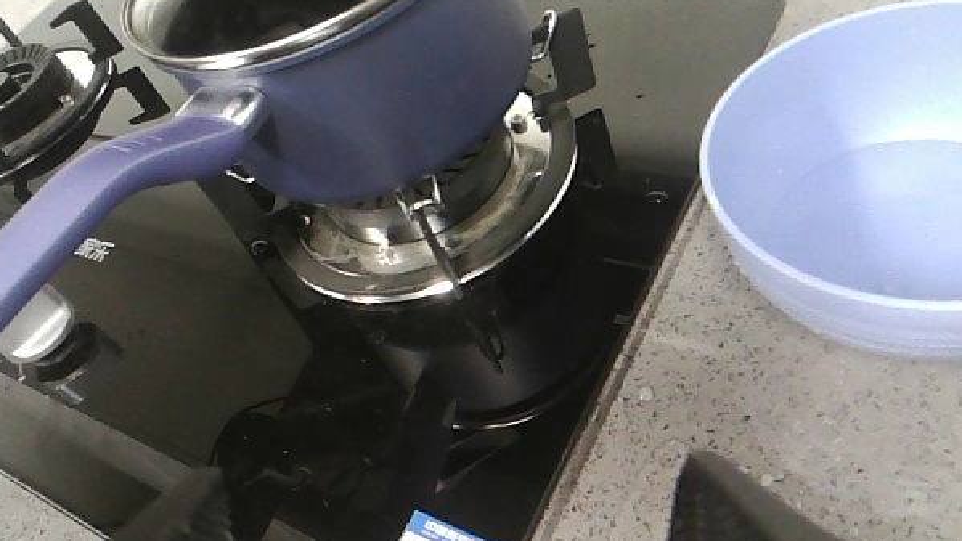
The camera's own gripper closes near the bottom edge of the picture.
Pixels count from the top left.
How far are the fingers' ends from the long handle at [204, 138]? 0.218 metres.
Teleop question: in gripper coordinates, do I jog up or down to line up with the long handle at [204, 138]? Up.
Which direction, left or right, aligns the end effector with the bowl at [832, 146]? Right.
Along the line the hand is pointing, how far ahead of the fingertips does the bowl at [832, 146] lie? 0.243 metres.
